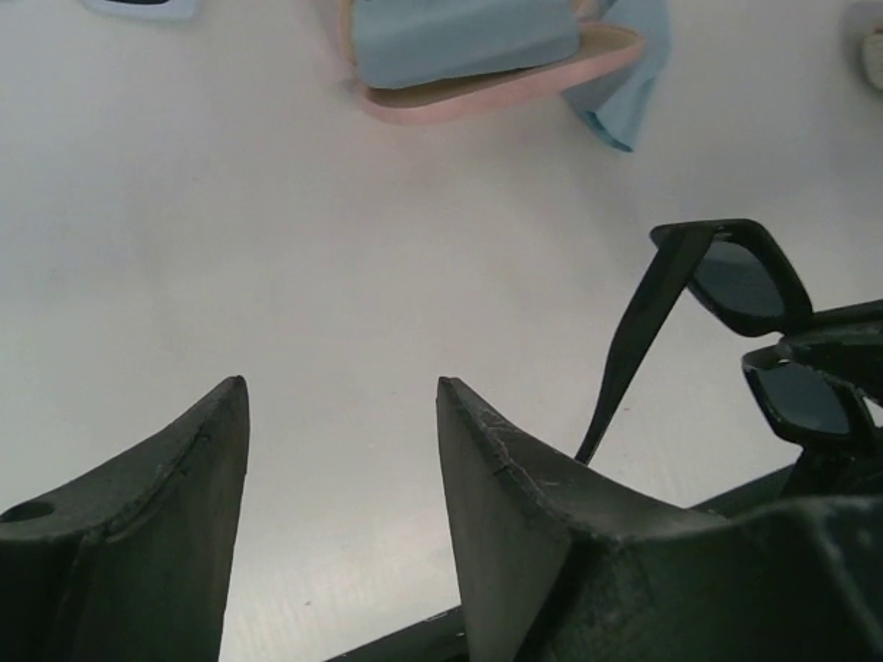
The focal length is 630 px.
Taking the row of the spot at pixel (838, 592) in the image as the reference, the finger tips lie above it.
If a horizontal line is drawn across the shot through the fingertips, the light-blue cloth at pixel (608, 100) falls above it.
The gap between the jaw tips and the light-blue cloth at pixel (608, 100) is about 29.7cm.
